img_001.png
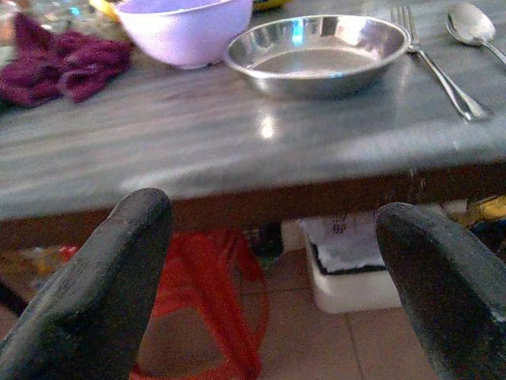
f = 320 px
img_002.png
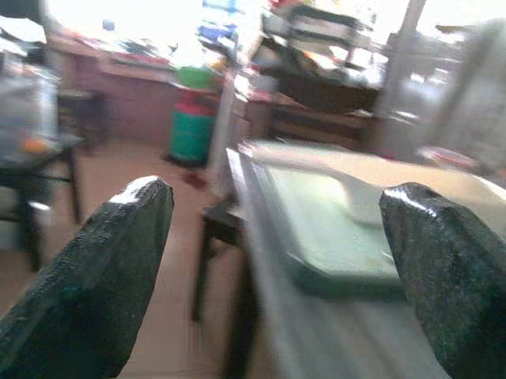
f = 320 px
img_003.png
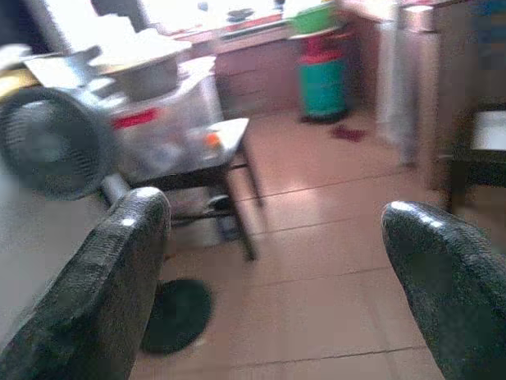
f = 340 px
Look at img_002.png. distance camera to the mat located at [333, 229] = 31 centimetres
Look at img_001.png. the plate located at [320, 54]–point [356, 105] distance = 9 centimetres
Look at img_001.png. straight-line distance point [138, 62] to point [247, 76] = 19 centimetres
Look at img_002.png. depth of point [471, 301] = 6 centimetres
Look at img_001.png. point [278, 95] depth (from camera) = 26 centimetres
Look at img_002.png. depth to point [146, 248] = 8 centimetres
